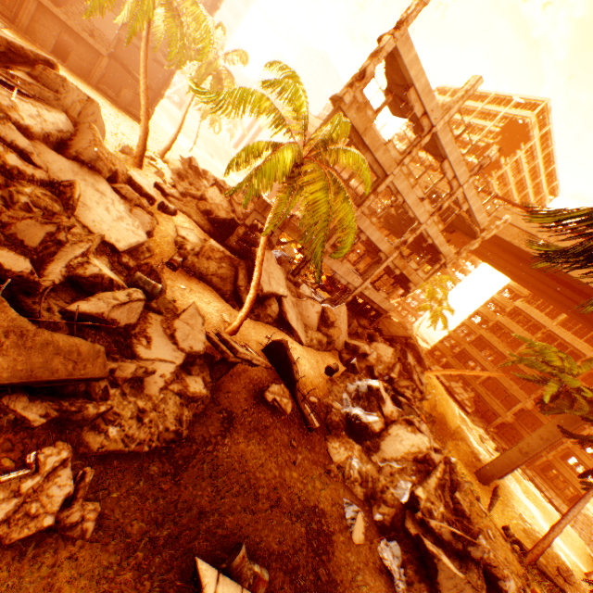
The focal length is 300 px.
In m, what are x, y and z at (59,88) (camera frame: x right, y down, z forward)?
(-8.23, -7.23, 10.31)

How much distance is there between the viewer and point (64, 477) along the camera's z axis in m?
4.17

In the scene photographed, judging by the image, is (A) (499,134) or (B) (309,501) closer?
(B) (309,501)

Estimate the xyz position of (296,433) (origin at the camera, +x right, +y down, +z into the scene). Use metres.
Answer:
(0.02, 4.72, 10.25)

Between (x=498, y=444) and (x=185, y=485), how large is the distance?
4334 cm

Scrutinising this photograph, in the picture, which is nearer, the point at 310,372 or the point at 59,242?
the point at 59,242

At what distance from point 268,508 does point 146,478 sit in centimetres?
311

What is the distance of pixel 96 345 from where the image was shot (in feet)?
18.6

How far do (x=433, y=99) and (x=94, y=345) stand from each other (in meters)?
17.6

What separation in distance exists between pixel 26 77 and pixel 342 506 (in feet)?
56.3

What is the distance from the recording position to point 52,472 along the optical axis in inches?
161

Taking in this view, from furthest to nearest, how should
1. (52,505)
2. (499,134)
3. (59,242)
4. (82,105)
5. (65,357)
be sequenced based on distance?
(499,134) → (82,105) → (59,242) → (65,357) → (52,505)

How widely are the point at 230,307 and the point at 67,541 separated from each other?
9709mm

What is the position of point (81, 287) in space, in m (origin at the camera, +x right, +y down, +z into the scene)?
(-4.89, -0.20, 6.73)

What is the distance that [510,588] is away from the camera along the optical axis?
31.7 feet

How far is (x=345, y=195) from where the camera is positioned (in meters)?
9.88

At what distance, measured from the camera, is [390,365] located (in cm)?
1992

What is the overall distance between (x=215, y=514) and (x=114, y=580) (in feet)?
7.33

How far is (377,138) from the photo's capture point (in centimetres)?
1489

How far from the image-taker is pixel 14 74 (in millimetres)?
9156

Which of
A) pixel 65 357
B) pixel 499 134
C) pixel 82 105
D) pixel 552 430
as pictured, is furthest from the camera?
pixel 499 134

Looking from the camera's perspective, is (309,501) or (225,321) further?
(225,321)

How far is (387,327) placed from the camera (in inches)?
1072
